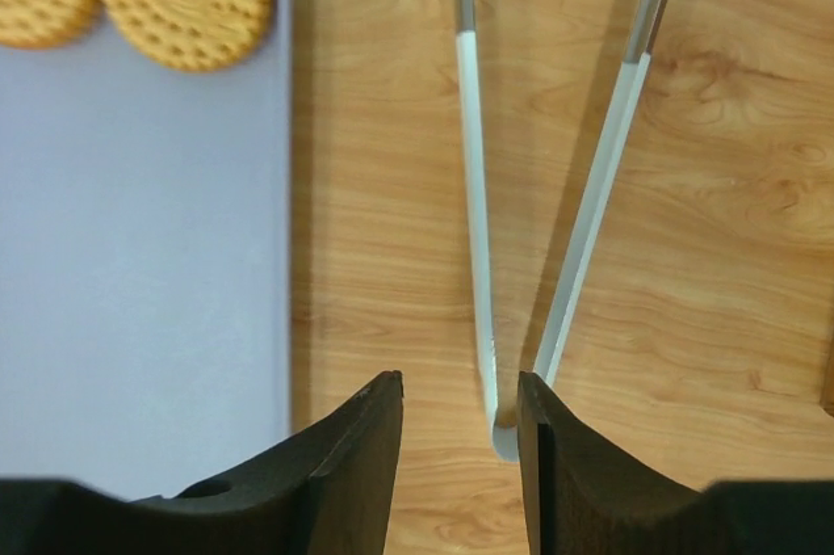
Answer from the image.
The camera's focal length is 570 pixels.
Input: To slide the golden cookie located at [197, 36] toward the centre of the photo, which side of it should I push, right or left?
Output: left
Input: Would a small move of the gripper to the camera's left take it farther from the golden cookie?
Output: no
